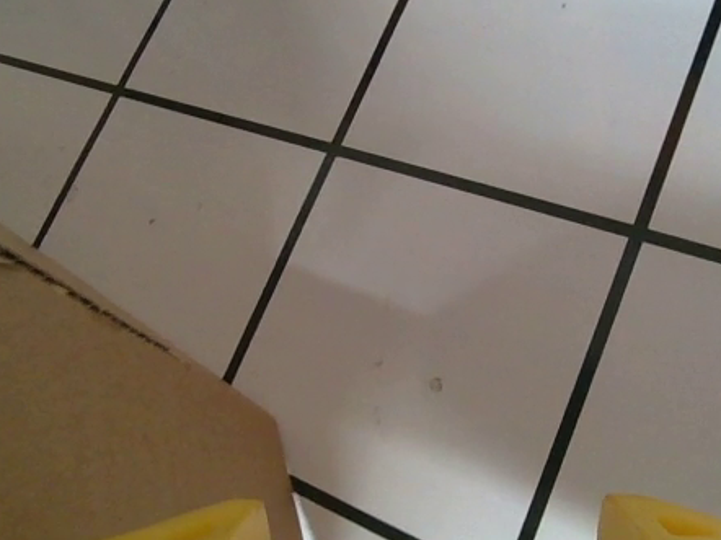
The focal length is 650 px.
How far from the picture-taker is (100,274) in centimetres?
23.3

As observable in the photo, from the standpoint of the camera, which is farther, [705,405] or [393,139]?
[393,139]

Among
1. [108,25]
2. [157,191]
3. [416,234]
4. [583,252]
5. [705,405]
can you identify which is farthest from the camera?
[108,25]

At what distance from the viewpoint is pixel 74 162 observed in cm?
25.5

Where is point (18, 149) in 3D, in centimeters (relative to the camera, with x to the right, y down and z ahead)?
(-13.4, -4.7, 26.8)

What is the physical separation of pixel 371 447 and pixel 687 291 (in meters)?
0.095

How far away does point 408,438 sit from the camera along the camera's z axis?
0.577 ft

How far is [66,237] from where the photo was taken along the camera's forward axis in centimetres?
24.4

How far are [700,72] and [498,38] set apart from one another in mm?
63

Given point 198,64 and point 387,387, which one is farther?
point 198,64

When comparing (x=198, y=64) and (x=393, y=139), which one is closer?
(x=393, y=139)

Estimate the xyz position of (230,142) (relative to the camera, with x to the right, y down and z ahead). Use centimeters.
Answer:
(-4.5, -4.4, 23.1)

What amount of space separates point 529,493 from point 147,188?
16.6 centimetres

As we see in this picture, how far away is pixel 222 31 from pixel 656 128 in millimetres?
161

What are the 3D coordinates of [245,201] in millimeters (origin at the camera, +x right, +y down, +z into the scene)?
(-38, -23, 221)

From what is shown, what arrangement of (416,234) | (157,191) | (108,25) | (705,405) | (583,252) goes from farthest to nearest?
(108,25)
(157,191)
(416,234)
(583,252)
(705,405)

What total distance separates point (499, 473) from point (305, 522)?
56 millimetres

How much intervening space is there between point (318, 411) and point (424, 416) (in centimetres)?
3.2

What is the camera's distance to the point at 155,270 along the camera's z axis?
0.738ft

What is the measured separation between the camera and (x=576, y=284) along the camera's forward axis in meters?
0.172

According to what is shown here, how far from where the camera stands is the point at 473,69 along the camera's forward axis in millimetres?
205

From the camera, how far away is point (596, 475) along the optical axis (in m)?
0.155

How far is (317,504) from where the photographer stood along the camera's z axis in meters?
0.179
